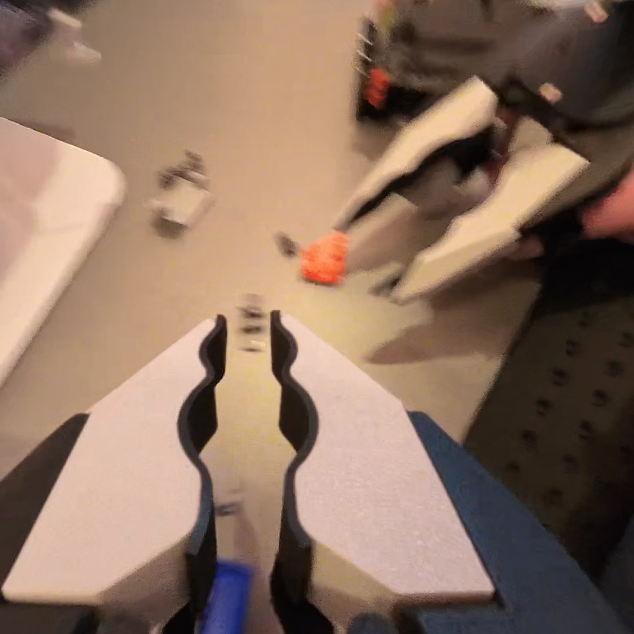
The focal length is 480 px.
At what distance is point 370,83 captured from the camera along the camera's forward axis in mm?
362

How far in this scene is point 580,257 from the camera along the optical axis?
0.335 metres

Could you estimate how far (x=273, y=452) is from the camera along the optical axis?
0.897 feet

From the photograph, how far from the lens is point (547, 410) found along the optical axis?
28.7cm

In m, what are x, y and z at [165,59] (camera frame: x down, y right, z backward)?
(-0.198, -0.123, -0.387)

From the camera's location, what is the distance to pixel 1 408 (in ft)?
0.855

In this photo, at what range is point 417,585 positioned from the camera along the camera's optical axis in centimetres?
6.3

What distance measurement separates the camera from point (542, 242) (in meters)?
0.264

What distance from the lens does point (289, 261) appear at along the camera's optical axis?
328mm

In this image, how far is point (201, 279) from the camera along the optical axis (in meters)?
0.314
